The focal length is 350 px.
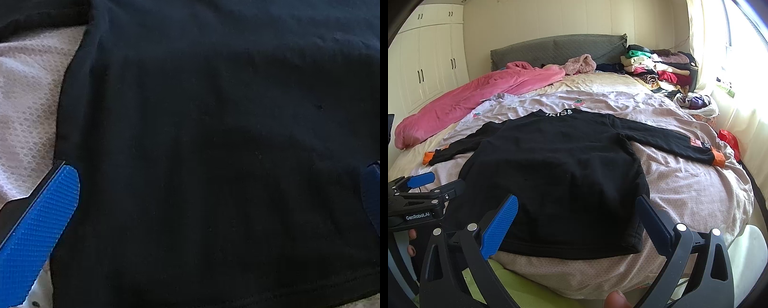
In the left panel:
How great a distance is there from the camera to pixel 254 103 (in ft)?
0.761

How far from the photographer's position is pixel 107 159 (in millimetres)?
212

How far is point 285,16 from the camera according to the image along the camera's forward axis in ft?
0.932

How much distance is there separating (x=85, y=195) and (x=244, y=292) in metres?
0.109

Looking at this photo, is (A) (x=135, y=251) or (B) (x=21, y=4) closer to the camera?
(A) (x=135, y=251)

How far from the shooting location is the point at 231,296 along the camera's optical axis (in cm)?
19.5

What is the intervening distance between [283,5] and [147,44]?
139 mm

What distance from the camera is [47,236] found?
98 mm

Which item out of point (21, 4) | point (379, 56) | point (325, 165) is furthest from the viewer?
point (21, 4)

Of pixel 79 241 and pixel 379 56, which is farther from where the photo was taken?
pixel 379 56

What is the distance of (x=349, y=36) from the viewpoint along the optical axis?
0.264 metres

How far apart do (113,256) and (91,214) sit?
28 mm

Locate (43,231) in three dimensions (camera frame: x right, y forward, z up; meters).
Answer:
(-0.043, 0.096, -0.025)

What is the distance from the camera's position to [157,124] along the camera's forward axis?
0.225 m

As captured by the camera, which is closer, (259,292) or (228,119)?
(259,292)

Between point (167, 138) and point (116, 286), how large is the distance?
0.099 metres

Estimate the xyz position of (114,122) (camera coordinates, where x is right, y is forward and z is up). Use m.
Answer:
(-0.049, 0.221, 0.019)

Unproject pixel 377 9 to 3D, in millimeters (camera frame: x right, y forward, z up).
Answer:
(193, 296, 141)

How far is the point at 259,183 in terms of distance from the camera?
21.3 centimetres

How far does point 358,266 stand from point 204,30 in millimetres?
215

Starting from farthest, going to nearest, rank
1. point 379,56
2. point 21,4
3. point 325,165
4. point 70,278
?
1. point 21,4
2. point 379,56
3. point 325,165
4. point 70,278

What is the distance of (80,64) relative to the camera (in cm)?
23.4

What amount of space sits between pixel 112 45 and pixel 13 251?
0.207 metres
